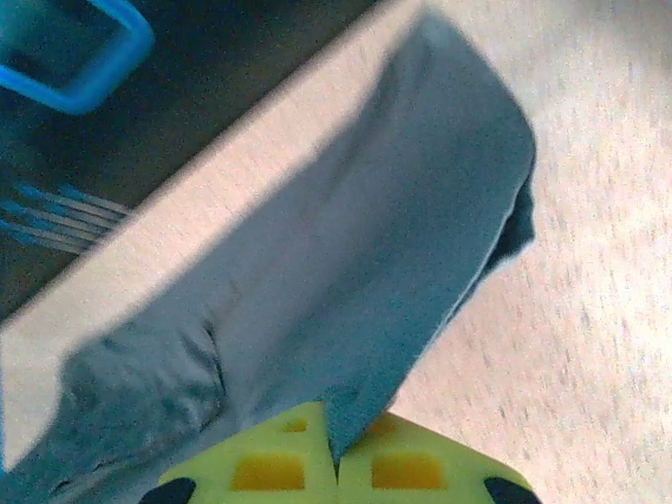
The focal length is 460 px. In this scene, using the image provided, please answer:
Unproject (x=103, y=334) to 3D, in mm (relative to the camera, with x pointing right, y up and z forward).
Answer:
(-298, -106, 585)

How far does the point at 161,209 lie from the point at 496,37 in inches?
16.72

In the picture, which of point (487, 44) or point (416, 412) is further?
point (487, 44)

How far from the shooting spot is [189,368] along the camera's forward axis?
0.484m

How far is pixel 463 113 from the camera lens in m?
0.387

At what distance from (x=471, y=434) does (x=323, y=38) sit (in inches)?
15.46

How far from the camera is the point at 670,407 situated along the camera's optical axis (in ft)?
0.922

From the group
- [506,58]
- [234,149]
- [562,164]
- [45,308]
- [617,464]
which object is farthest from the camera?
[45,308]

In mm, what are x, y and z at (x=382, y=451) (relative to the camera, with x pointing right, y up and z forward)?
(7, -31, 70)

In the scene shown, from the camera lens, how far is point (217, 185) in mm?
534

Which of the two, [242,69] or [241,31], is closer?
[241,31]

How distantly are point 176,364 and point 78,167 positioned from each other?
0.810ft

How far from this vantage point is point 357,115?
0.448 metres

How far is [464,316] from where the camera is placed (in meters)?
0.357

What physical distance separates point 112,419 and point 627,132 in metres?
0.565

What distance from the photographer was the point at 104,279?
0.619m

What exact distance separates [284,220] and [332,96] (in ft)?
0.443

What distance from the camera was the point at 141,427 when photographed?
484 mm

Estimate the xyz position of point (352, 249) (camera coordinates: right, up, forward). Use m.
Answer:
(0.015, 0.002, 0.414)

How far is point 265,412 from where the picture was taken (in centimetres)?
41.7

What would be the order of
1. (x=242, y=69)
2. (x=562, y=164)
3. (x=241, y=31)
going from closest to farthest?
1. (x=562, y=164)
2. (x=241, y=31)
3. (x=242, y=69)

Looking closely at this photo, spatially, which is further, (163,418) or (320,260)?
(163,418)

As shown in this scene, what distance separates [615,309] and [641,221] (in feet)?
0.202
